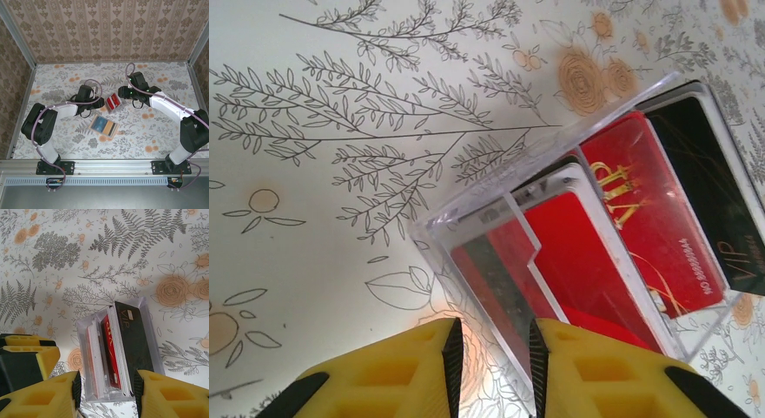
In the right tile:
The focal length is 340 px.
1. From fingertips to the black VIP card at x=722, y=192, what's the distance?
3.9 in
